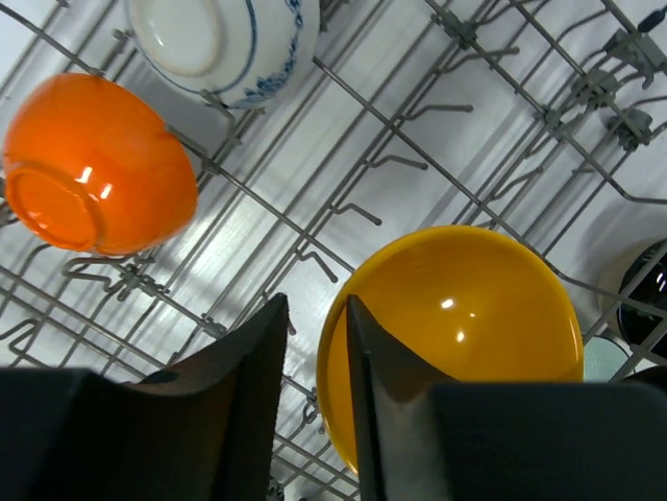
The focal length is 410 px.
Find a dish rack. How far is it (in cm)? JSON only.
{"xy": [501, 115], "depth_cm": 35.6}
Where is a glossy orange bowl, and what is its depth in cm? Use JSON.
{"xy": [102, 183], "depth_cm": 21.8}
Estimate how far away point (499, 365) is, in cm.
18.2
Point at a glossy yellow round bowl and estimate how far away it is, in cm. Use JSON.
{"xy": [460, 292], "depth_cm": 18.2}
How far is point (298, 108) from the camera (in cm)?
33.5
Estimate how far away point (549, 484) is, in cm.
2.9
